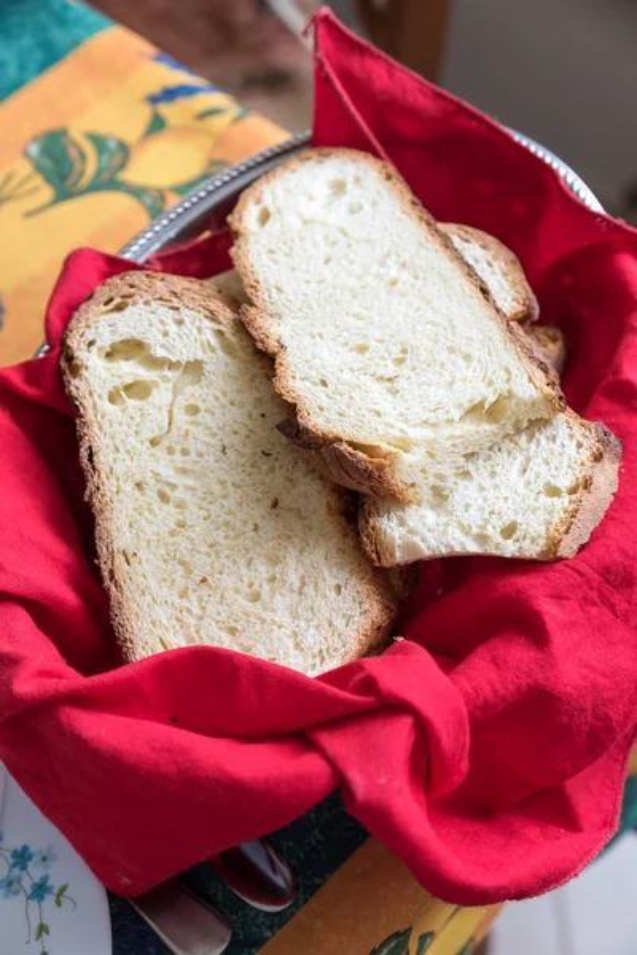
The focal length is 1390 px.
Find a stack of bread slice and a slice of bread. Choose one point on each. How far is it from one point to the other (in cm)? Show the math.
Stack of bread slice: at (330, 422), depth ≈ 48.6 cm
Slice of bread: at (209, 489), depth ≈ 49.7 cm
Gap across the image ≈ 4.9 cm
Depth gap = 49.7 - 48.6 = 1.1 cm
Straight-line distance = √(gap across the image² + depth gap²) = √(4.9² + 1.1²) = 5.0 cm
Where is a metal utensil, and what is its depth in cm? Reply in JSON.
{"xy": [257, 876], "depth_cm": 46.6}
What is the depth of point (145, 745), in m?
0.42
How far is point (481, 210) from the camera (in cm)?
57.9
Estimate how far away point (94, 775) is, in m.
0.42
